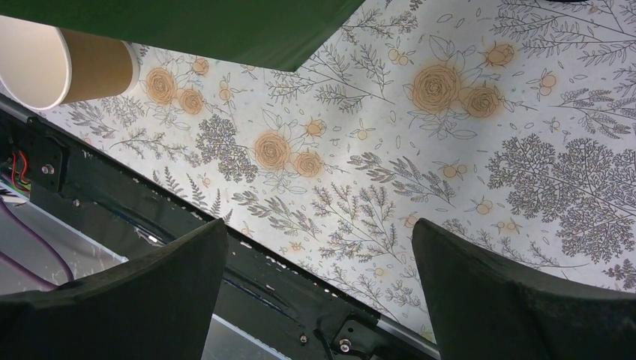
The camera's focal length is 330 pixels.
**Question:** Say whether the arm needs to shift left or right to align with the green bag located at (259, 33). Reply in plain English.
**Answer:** Left, no doubt.

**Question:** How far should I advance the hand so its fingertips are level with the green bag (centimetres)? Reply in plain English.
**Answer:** 10.9 centimetres from the fingertips.

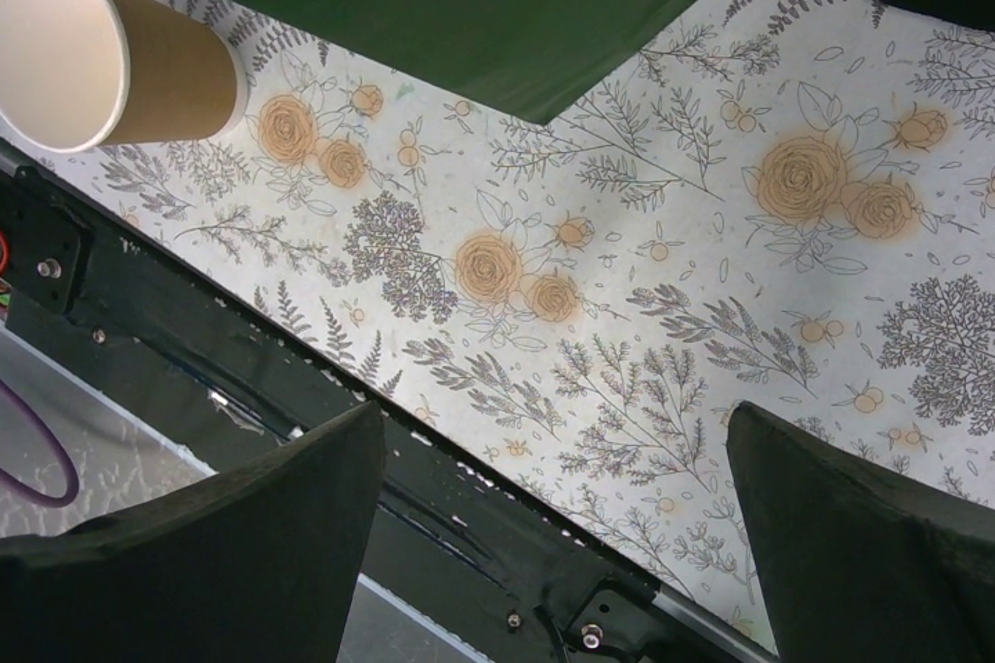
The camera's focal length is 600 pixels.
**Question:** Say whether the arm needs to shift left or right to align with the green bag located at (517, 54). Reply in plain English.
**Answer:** Left, no doubt.

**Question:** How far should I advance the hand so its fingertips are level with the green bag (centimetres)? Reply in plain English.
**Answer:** 12.4 centimetres from the fingertips.

